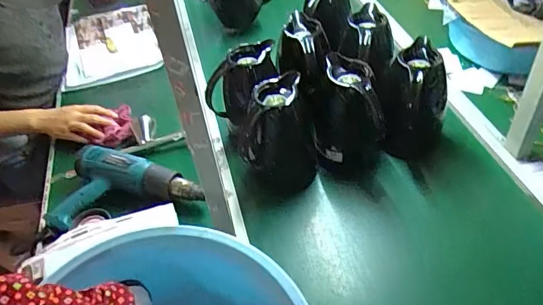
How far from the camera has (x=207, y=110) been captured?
0.91 metres

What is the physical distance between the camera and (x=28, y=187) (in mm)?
1142

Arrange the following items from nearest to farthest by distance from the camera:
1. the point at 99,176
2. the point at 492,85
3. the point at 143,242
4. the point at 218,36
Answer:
the point at 143,242
the point at 99,176
the point at 492,85
the point at 218,36

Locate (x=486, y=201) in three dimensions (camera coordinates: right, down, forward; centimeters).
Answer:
(41.2, 9.4, 87.7)

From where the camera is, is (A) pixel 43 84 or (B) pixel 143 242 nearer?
(B) pixel 143 242

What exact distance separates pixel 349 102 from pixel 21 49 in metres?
0.78

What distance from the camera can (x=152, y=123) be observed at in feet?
3.28

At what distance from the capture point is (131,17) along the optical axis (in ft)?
4.60

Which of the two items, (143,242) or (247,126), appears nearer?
(143,242)

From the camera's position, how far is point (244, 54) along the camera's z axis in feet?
2.95

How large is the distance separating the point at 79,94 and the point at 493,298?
106.2 centimetres

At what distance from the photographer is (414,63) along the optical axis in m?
0.83

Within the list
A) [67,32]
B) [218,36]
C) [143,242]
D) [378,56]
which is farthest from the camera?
[218,36]

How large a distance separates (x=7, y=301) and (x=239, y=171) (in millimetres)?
652

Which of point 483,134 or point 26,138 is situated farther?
point 26,138

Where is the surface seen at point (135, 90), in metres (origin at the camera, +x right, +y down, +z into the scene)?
(-0.330, -0.149, 1.110)

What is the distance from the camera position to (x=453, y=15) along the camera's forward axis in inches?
40.96

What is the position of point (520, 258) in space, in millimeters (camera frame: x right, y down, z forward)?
(466, 199, 856)

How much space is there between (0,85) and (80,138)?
0.895 feet

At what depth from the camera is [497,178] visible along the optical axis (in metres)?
0.86

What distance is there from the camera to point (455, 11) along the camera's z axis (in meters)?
1.02

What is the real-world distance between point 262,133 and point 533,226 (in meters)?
0.54

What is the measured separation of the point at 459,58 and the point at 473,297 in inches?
22.09
